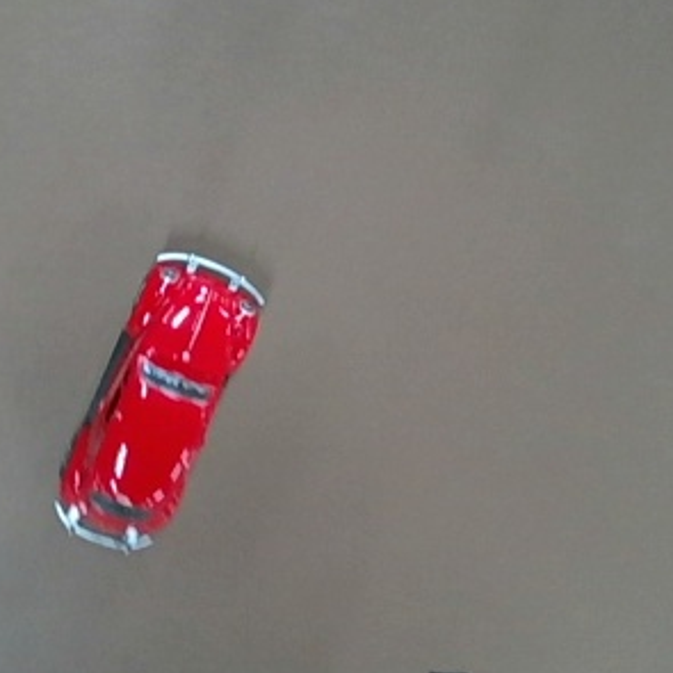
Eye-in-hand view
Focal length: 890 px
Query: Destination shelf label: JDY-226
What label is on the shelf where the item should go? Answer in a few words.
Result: JDY-226
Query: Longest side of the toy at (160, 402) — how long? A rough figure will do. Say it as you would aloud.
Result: Five inches.
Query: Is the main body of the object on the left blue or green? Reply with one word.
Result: Red
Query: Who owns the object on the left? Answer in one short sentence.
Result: The photo doesn't show who owns it.
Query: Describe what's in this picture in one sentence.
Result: A shiny red toy car with silver bumpers sits on a plain grey-brown surface, seen from above.
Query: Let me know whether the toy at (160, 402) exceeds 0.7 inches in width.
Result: Yes.
